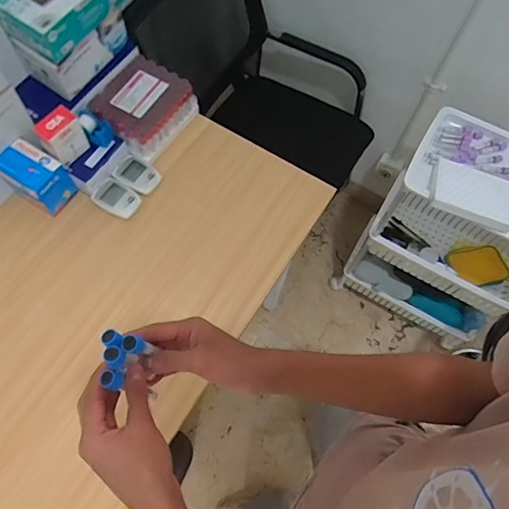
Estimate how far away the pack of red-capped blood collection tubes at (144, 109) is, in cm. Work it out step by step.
Edges: (189, 83), (129, 149)
Actual size: about 17.4 cm
Size in the image = sqrt((189 - 129)^2 + (149 - 83)^2) = 89 px
Focal length: about 430 px
Depth = focal length * actual size / size in the image = 430 * 17.4 / 89 = 84.1 cm
